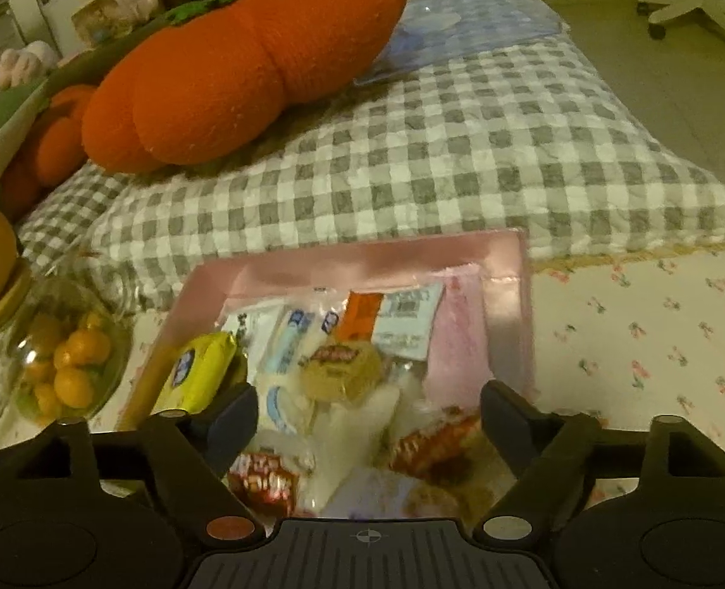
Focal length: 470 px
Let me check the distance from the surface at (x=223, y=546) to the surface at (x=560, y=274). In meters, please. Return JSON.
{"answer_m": 0.30}
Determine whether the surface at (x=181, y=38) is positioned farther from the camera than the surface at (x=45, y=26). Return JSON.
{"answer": false}
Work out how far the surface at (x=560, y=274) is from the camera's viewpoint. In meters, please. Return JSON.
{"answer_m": 0.31}
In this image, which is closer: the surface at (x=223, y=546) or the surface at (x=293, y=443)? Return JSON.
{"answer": "surface at (x=223, y=546)"}
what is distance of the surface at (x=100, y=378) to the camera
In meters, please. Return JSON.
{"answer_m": 0.36}
